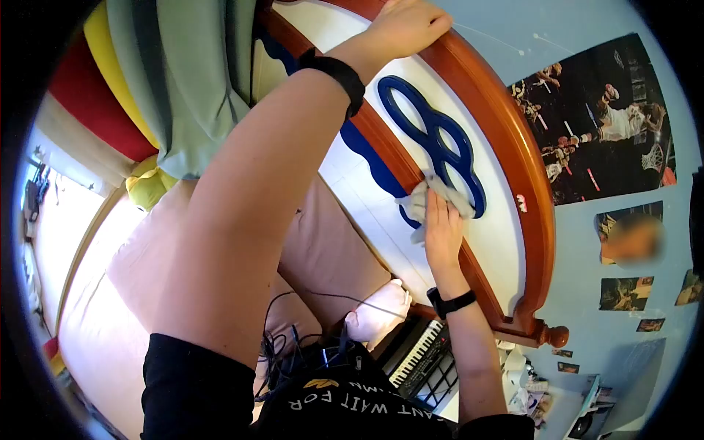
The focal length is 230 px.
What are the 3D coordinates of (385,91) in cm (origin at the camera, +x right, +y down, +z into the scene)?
(3.7, -22.4, 33.1)

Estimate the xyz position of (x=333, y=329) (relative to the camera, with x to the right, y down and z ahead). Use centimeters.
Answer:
(-10.6, 37.3, 73.3)

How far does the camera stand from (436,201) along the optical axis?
39.2 cm

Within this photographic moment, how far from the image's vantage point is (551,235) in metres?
0.271

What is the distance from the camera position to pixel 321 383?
0.215 m

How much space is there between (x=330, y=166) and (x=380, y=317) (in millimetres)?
538

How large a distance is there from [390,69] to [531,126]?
0.286 m

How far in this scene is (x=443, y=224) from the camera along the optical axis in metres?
0.380

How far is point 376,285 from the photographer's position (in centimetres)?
81.7

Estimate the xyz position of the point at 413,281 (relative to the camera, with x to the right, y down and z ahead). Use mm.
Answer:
(188, 216, 825)

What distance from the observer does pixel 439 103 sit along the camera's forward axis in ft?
0.954

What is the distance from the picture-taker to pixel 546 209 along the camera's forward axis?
256 millimetres

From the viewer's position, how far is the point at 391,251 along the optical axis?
78.5 cm

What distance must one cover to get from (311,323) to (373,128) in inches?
23.30

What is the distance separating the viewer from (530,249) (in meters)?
0.318
